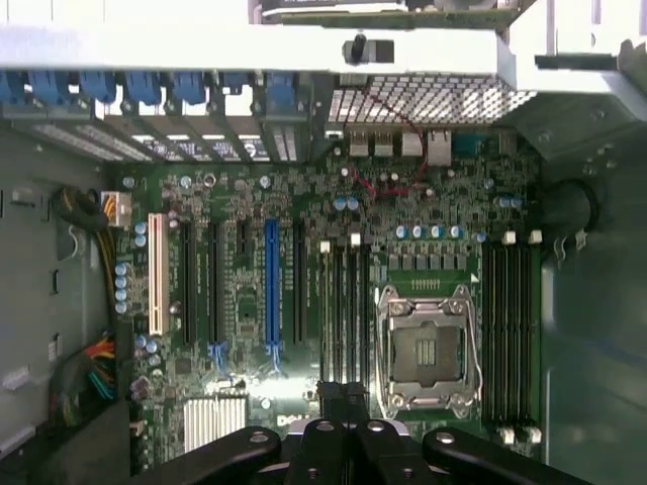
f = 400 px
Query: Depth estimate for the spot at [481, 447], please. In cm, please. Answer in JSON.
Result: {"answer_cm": 9.7}
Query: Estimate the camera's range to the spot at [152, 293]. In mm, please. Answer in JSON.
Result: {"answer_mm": 281}
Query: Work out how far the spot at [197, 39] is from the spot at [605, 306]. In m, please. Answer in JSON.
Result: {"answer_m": 0.272}
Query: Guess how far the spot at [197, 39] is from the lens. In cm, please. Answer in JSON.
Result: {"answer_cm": 14.7}
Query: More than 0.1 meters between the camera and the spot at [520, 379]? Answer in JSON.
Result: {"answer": true}
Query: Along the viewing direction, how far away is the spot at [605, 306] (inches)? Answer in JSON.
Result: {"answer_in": 9.8}
